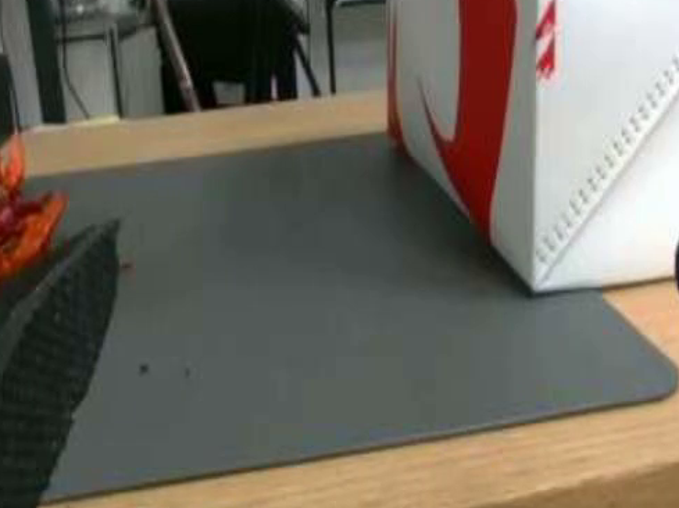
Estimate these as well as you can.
Prompt: I need to know if the point at (574, 21) is closer than 10 centimetres to the camera. Yes or no?
Response: no

Prompt: What's the straight distance from the point at (433, 322) over to the point at (297, 279)? (Unit: centimeters) Just the number.
Response: 7.4

Prompt: The point at (332, 35) from the point at (358, 407), distance? (Unit: centimeters) Just the number.
Response: 256.6

